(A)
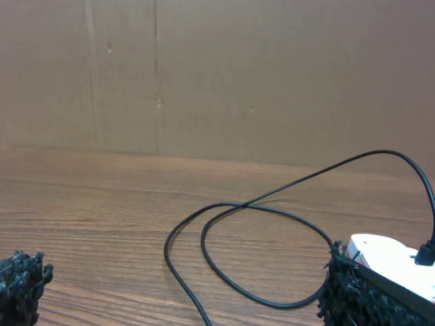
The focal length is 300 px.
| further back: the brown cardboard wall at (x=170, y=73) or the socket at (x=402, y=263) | the brown cardboard wall |
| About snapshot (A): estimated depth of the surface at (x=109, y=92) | 61.2cm |
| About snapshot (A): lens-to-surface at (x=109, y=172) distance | 56.6cm |
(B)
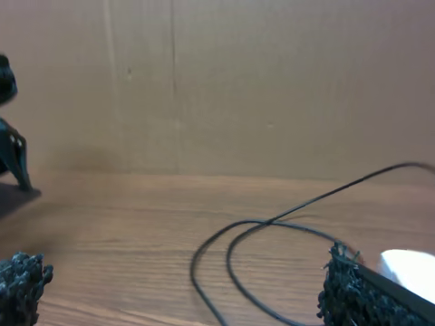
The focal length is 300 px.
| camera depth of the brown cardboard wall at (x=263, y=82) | 58.0cm |
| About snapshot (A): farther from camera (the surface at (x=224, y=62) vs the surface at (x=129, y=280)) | the surface at (x=224, y=62) |
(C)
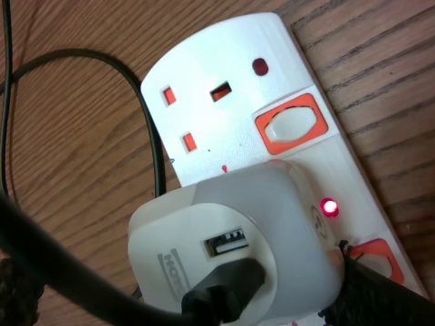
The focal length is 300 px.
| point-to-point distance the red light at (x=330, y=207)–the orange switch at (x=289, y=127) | 3.1cm |
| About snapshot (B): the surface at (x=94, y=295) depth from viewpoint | 33.9cm |
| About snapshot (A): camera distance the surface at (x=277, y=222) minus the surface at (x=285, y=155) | -18.5cm |
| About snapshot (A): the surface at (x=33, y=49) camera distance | 58.8cm |
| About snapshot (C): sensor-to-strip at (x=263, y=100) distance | 10.8cm |
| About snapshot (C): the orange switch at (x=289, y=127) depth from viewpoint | 10.6cm |
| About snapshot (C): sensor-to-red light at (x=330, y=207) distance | 10.4cm |
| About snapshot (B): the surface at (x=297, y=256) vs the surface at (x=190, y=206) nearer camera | the surface at (x=297, y=256) |
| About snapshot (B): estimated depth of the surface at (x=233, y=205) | 53.4cm |
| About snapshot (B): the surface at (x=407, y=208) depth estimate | 51.8cm |
